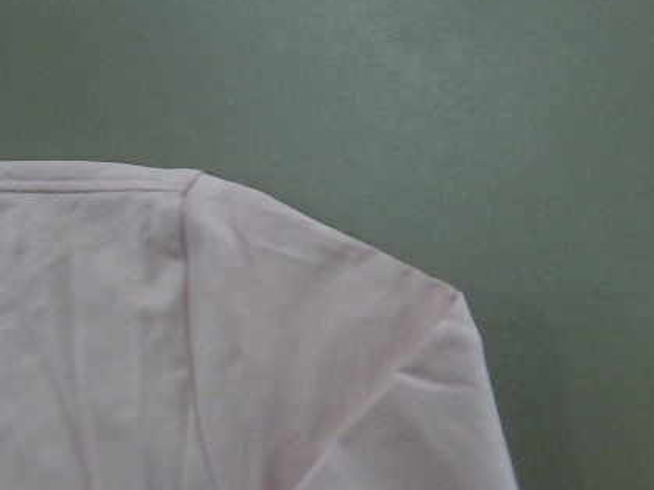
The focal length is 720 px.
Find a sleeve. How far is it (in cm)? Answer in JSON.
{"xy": [351, 431], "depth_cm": 18.5}
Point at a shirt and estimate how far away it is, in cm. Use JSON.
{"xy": [17, 373], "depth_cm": 23.3}
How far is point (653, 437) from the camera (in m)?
0.19
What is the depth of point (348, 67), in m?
0.24
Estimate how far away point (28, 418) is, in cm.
22.8
